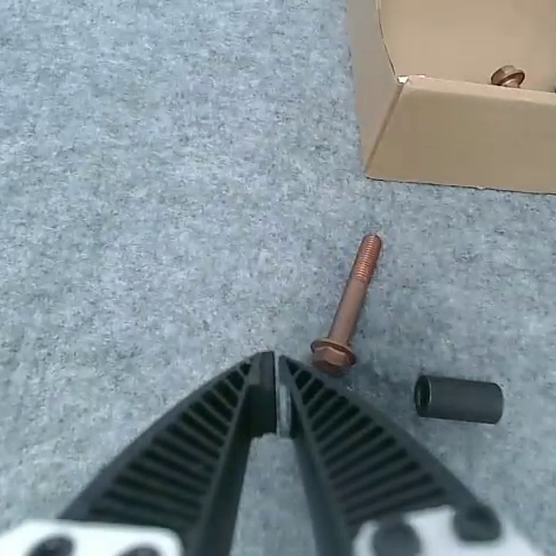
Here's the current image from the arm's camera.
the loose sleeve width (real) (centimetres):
1.8
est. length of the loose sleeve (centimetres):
3.7
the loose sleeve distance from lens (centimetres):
22.2
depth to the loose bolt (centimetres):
23.9
